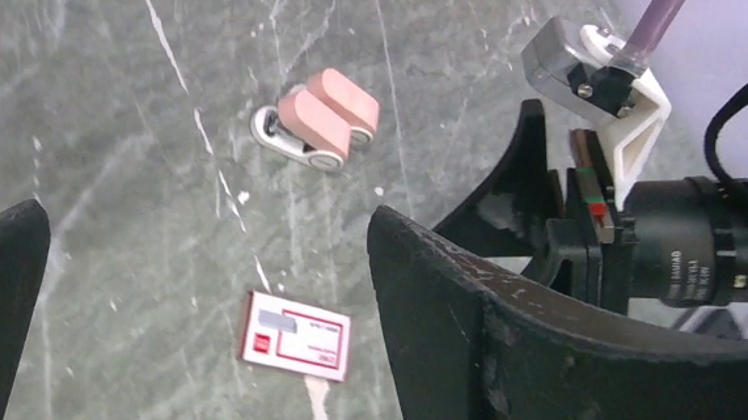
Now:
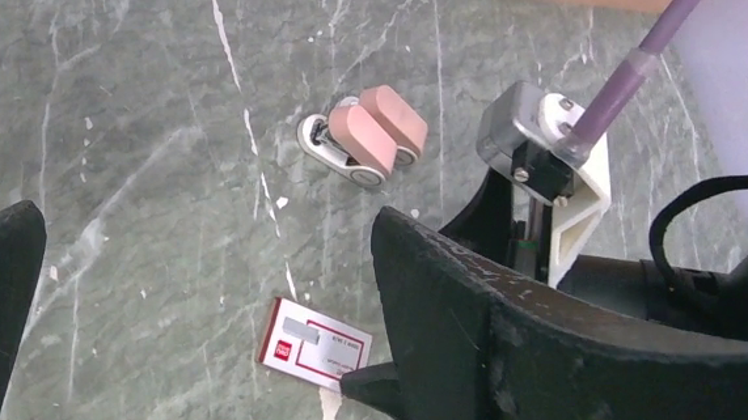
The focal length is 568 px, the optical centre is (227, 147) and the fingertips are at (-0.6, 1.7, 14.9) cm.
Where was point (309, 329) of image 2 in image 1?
[286, 318]
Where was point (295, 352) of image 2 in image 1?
[274, 344]
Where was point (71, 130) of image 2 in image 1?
[19, 152]
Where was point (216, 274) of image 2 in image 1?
[185, 276]
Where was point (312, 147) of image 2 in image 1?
[267, 139]
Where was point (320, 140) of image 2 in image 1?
[273, 131]
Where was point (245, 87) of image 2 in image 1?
[192, 88]
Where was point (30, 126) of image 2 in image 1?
out of view
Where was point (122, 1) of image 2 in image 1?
[57, 19]
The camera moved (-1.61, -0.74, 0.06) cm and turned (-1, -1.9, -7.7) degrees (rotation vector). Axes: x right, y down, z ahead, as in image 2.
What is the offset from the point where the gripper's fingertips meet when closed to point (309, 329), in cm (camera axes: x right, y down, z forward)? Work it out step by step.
In image 1: (286, 318)
Lens distortion: small
Without the rotation = (286, 318) rotated by (1, 1.9, 7.7) degrees = (282, 315)
Disparity in x = 282 - 309 = -27 px
Pixels from centre = 282 - 227 = 55 px
Depth = (focal length * move right - pixels from centre * move ahead) / disparity = (568 * (-1.61) - 55 * 0.06) / (-27) = (-914.48 - 3.3) / (-27) = -917.78 / (-27) = 34.0 cm
Right of the camera = (x - centre x) * depth / focal length = (309 - 227) * 34.0 / 568 = 4.9 cm
Down from the camera = (y - centre y) * depth / focal length = (329 - 147) * 34.0 / 568 = 10.9 cm
From the fingertips = (right, down, depth) - fingertips = (4.9, 10.9, 34.0) - (-0.6, 1.7, 14.9) = (5.5, 9.2, 19.1) cm
Between the fingers? no
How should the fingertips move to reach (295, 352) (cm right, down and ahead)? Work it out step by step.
In image 1: (274, 344)
Lens distortion: small
Without the rotation = (274, 344) rotated by (1, 1.9, 7.7) degrees = (267, 339)
Disparity in x = 267 - 295 = -28 px
Pixels from centre = 267 - 227 = 40 px
Depth = (focal length * move right - pixels from centre * move ahead) / disparity = (568 * (-1.61) - 40 * 0.06) / (-28) = (-914.48 - 2.4) / (-28) = -916.88 / (-28) = 32.7 cm
Right of the camera = (x - centre x) * depth / focal length = (295 - 227) * 32.7 / 568 = 3.9 cm
Down from the camera = (y - centre y) * depth / focal length = (352 - 147) * 32.7 / 568 = 11.8 cm
From the fingertips = (right, down, depth) - fingertips = (3.9, 11.8, 32.7) - (-0.6, 1.7, 14.9) = (4.5, 10.1, 17.8) cm
Between the fingers? no
